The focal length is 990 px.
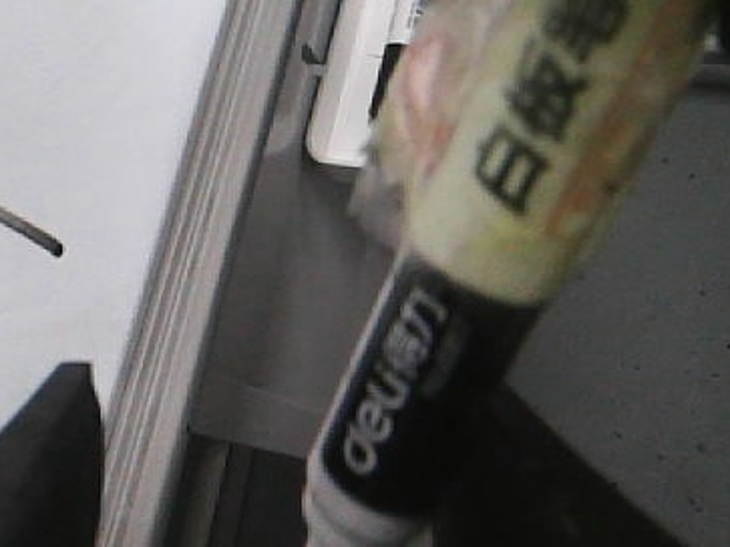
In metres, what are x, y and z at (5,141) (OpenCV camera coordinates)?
(-0.080, -0.029, 0.214)

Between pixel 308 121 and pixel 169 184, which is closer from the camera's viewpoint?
pixel 169 184

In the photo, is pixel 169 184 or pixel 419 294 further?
pixel 169 184

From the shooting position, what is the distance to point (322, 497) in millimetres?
103

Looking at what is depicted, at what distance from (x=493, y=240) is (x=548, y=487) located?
0.022 meters

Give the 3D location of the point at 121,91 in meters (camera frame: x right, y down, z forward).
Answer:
(-0.058, -0.043, 0.229)

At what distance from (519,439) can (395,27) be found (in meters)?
0.327

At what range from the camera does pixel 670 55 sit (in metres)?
0.081

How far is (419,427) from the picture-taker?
0.318ft

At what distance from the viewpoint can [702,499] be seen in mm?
988

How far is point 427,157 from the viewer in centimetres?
9.2

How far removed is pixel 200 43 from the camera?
0.241 metres

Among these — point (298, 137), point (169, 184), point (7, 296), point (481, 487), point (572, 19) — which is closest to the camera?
point (572, 19)

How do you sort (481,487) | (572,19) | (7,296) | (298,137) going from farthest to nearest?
(298,137), (7,296), (481,487), (572,19)

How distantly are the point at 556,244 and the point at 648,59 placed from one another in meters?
0.018

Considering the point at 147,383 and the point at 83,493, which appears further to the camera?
the point at 147,383

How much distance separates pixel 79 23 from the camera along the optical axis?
0.734ft

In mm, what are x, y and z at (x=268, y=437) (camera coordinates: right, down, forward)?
(-36, 61, 378)

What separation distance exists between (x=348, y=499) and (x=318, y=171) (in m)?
0.308

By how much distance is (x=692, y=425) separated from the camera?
1009 mm

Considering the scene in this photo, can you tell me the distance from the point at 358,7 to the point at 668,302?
71.8cm

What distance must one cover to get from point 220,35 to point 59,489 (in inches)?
6.69

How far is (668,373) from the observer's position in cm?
102.7
